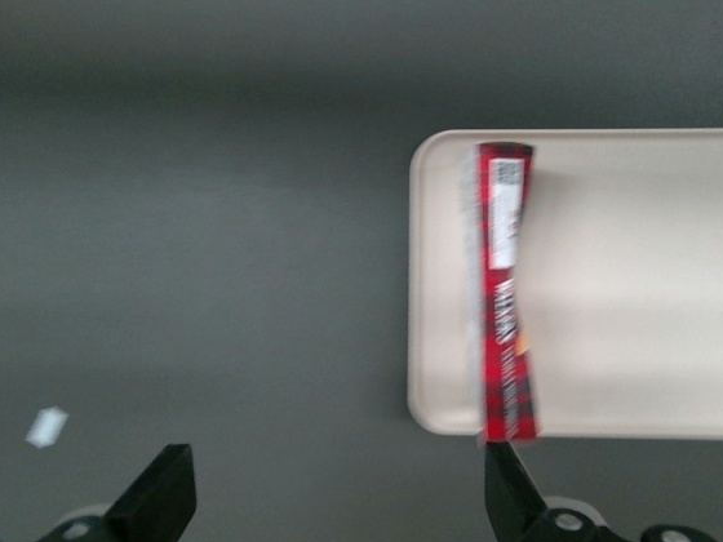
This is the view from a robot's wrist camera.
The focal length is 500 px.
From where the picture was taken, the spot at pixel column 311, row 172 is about 44 centimetres away.
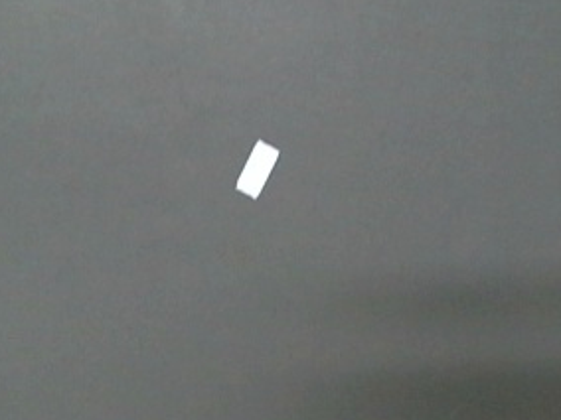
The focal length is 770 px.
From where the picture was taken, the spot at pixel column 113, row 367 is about 58 centimetres away.
